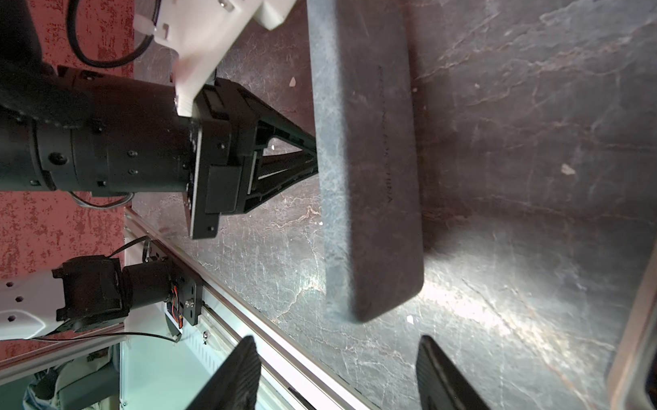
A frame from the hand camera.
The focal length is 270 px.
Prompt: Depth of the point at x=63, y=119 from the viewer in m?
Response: 0.116

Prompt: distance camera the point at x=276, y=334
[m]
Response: 0.296

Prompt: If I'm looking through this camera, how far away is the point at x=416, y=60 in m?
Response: 0.180

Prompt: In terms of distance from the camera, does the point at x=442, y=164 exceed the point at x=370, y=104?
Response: yes

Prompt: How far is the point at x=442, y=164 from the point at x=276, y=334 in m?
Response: 0.236

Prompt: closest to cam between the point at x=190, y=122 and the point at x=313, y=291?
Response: point at x=190, y=122

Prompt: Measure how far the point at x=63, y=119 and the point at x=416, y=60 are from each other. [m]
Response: 0.191

